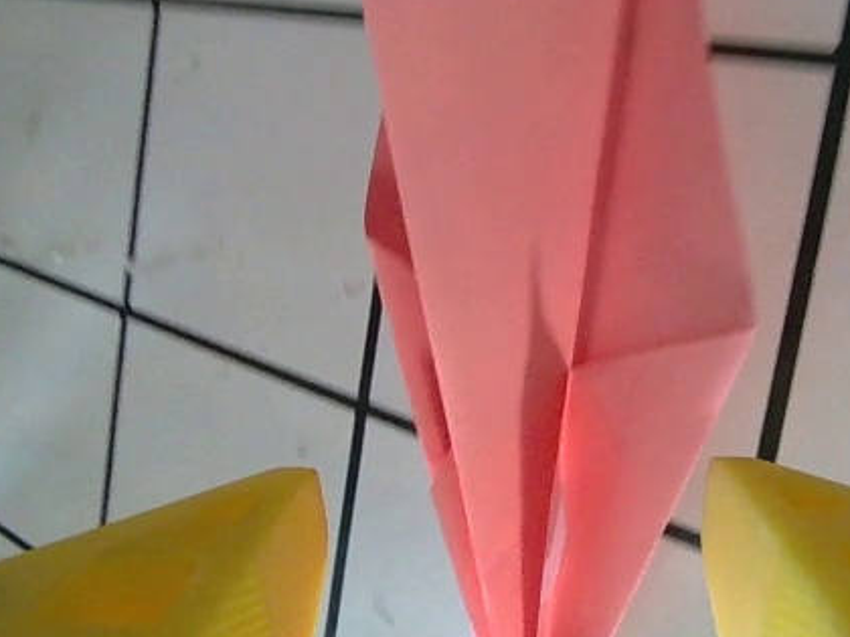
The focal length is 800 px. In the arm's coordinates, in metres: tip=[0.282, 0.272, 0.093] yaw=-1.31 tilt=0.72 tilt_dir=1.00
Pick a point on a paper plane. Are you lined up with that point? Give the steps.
Paper plane: at (553, 243)
Spot straight below the gripper: (699, 396)
Error right in the image ≈ -0.026 m
Error up in the image ≈ 0.031 m
Image right, in the arm's axes = (cos(yaw), sin(yaw)) = (cos(-1.31), sin(-1.31)) = (0.258, -0.966)
Image up, in the arm's axes = (-sin(yaw), cos(yaw)) = (0.966, 0.258)
Move = error right × image right + error up × image up = -0.026 × (0.258, -0.966) + 0.031 × (0.966, 0.258) = (0.023, 0.033) m
Goal = tip + move = (0.282, 0.272) + (0.023, 0.033) = (0.305, 0.305) m
Length of the move = √(0.023² + 0.033²) = 0.040 m
Lined up (within 0.02 m)? 0.040 ≥ 0.02, so no
